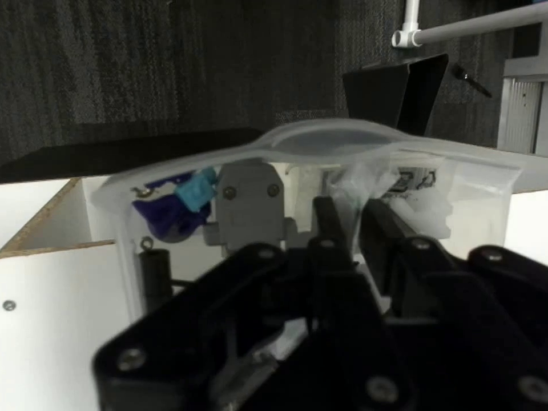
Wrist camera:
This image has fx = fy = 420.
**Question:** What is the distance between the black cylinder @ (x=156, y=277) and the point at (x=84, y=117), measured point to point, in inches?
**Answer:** approx. 36.5 in

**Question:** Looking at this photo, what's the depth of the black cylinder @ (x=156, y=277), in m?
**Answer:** approx. 0.170 m

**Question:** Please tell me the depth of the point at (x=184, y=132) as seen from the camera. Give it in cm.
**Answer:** approx. 104.1 cm

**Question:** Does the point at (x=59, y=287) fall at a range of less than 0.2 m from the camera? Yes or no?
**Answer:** no

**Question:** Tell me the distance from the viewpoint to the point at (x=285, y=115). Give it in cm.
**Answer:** approx. 109.5 cm

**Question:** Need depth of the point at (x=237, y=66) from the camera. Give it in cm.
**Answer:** approx. 103.4 cm

